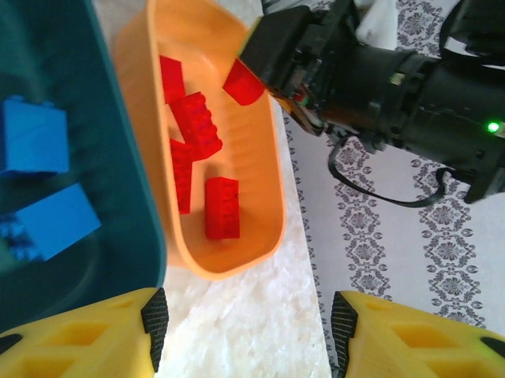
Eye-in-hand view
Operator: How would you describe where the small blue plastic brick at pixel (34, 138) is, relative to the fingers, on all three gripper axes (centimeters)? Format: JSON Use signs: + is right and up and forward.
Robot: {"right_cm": -12.4, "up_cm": 2.2, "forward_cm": 10.1}
